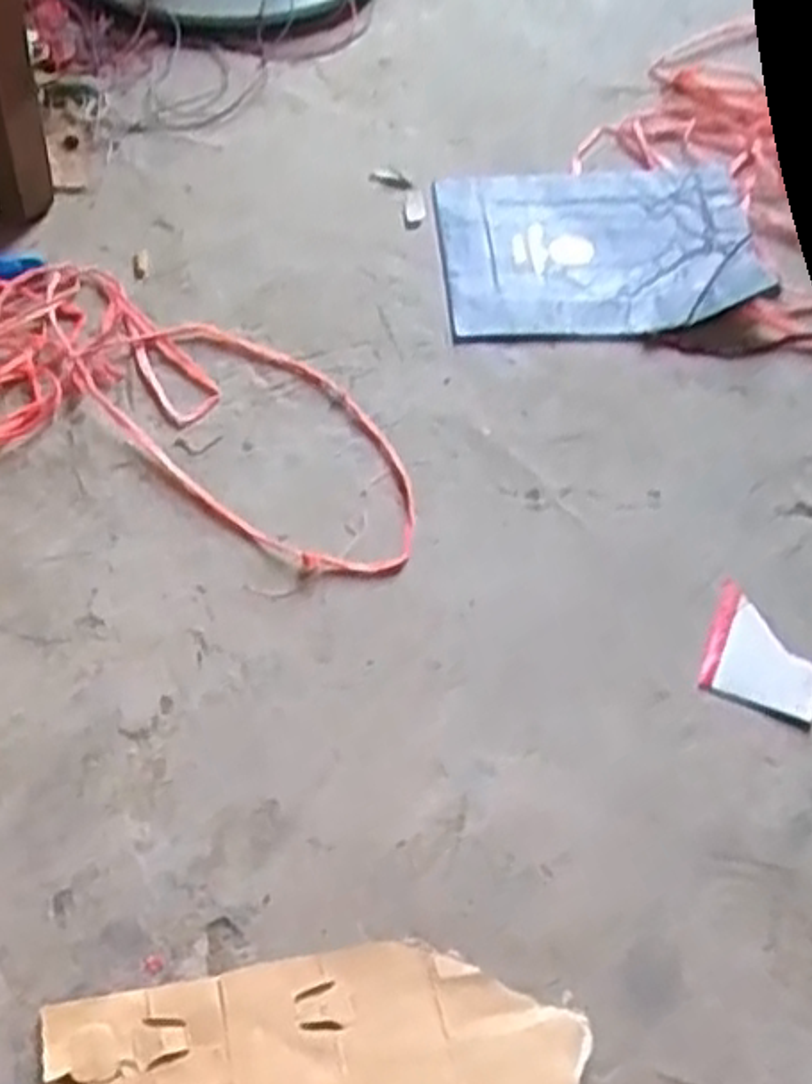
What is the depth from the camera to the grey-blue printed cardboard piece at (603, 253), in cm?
111.0
